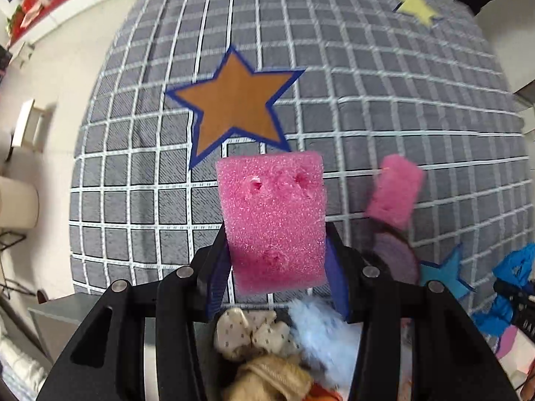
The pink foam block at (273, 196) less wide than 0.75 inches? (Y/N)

N

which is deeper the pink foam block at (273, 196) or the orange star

orange star

